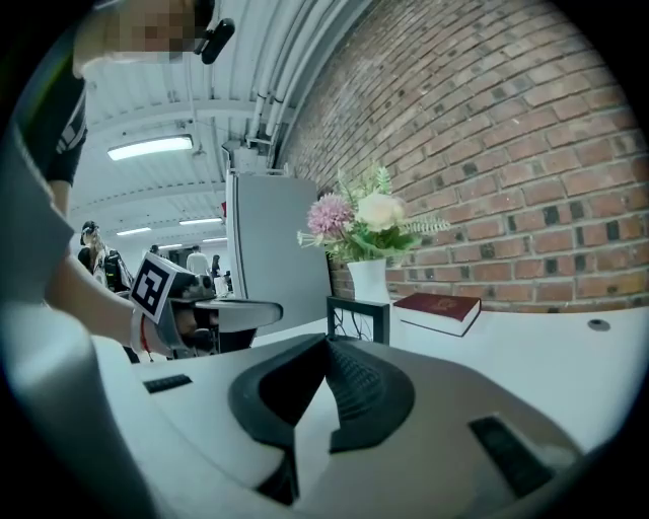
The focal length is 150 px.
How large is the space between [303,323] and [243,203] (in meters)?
0.753

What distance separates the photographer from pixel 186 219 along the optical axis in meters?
3.216

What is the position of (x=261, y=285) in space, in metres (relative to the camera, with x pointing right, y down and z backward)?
(-0.324, 0.166, -0.751)

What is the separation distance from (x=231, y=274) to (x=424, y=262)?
0.843m

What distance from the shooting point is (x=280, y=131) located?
1670 mm

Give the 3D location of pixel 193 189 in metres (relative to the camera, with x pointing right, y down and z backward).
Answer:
(-2.750, -1.362, -2.499)

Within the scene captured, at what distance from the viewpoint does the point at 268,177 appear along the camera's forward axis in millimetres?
822

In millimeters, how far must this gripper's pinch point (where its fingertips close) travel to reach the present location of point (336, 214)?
123

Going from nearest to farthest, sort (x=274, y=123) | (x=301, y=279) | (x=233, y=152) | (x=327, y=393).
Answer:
(x=327, y=393)
(x=301, y=279)
(x=274, y=123)
(x=233, y=152)

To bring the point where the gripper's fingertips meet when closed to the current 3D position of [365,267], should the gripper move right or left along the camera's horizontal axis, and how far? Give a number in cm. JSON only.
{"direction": "right", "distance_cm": 6.4}

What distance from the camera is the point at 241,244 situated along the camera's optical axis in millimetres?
726

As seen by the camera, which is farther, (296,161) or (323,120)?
(296,161)

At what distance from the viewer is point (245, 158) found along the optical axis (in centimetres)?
185.7

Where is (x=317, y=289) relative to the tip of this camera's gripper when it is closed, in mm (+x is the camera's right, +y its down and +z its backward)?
(-27, 163, -794)

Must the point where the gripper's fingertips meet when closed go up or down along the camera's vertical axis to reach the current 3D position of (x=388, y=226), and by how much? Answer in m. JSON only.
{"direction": "up", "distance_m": 0.081}

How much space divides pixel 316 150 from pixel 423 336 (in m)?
1.265

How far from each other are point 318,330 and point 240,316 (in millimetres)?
345

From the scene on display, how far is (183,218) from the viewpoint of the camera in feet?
10.406

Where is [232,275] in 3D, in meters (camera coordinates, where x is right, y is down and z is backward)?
(-0.453, 0.109, -0.694)

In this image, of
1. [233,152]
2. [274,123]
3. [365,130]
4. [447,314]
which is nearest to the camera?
[447,314]

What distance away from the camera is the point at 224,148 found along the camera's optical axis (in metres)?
1.642

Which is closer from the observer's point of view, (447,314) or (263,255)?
(447,314)

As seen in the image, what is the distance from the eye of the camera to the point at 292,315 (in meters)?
0.808

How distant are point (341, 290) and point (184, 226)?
178.76 inches

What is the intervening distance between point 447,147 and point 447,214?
0.214m

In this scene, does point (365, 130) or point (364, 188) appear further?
point (365, 130)

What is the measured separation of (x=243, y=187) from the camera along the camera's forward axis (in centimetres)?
75.2
